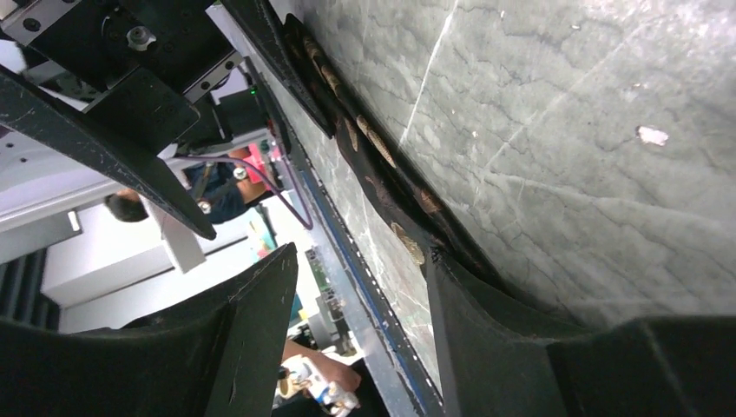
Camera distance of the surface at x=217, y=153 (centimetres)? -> 56.5 cm
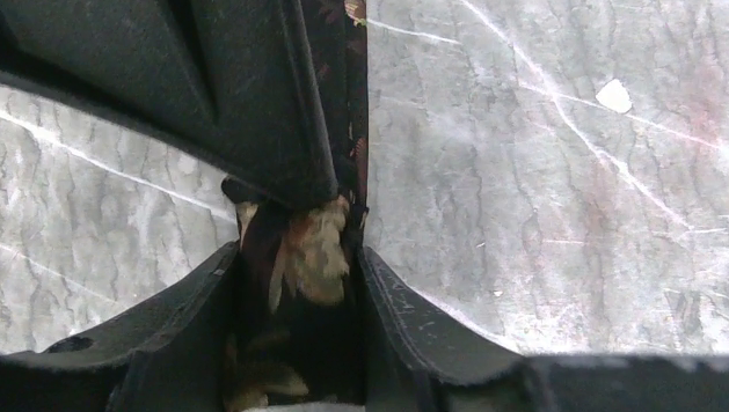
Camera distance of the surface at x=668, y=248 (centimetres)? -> 15.3 cm
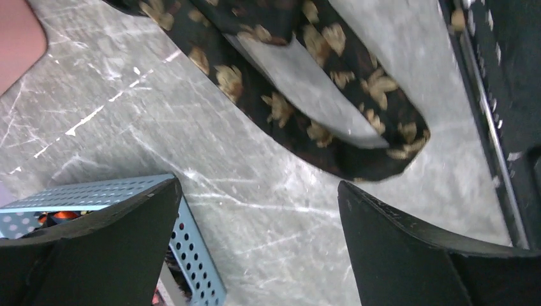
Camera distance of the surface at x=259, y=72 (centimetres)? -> 22.8 cm
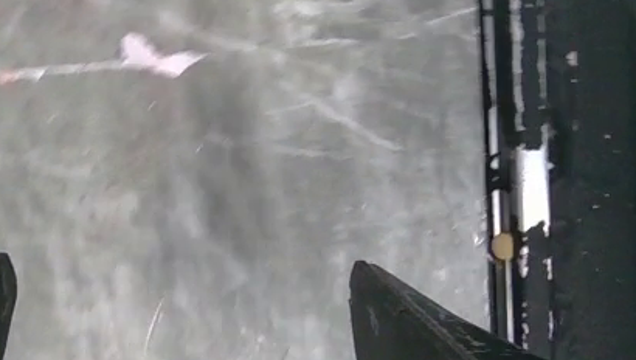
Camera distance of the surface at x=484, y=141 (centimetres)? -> 25.9 cm
